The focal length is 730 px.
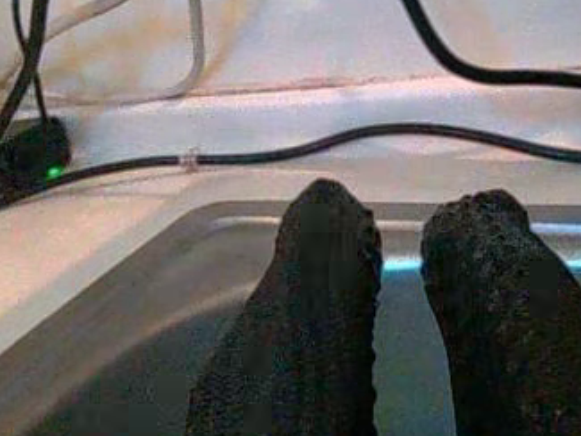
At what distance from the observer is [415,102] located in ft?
1.16

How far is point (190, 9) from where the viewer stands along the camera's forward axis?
0.39 metres

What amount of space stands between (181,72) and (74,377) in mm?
218

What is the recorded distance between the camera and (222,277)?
0.989ft

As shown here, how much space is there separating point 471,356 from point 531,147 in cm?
25.6

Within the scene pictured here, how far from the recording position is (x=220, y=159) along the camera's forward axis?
16.09 inches

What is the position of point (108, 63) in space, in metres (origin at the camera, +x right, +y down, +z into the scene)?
(-0.111, -0.095, 0.445)

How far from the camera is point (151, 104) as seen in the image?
441 mm

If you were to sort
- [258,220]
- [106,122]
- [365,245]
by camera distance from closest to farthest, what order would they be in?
1. [365,245]
2. [258,220]
3. [106,122]

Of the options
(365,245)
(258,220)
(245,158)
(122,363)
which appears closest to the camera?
(365,245)

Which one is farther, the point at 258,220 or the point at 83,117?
the point at 83,117

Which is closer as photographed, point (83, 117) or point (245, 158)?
point (245, 158)

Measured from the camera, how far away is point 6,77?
465 mm

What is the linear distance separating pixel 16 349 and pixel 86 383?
0.04 m

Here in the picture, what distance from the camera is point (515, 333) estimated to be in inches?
2.83

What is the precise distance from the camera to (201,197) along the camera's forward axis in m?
0.38

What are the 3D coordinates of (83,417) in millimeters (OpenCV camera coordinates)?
(-70, 67, 256)

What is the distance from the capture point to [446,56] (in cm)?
26.0

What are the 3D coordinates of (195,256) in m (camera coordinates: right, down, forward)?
(-0.041, 0.017, 0.321)

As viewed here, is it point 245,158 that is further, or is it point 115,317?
point 245,158

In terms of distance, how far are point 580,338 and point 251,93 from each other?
0.35 m

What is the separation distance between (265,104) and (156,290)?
140 millimetres
